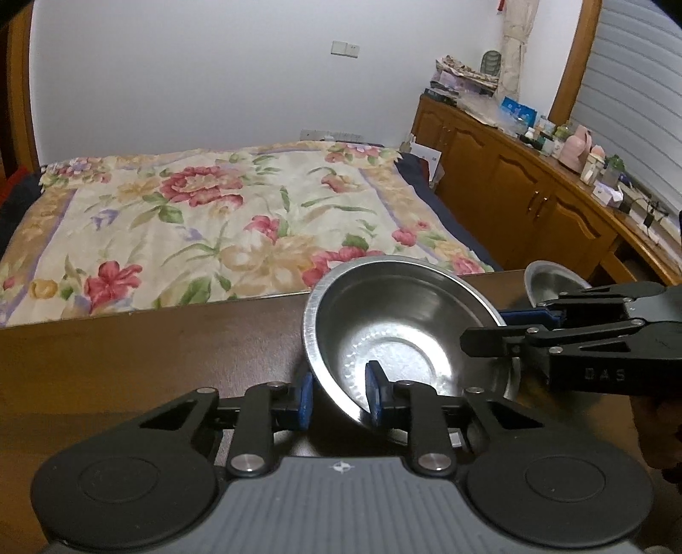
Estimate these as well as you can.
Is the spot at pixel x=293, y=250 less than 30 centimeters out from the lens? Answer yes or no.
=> No
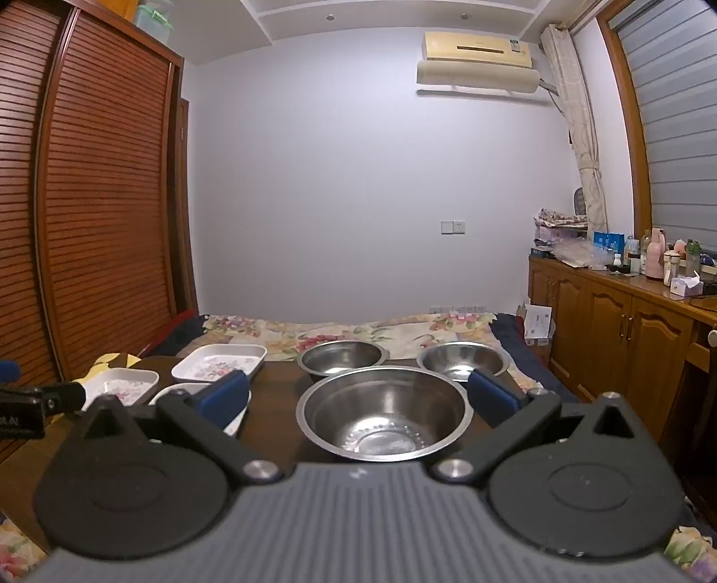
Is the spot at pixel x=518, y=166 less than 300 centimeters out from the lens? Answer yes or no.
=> Yes
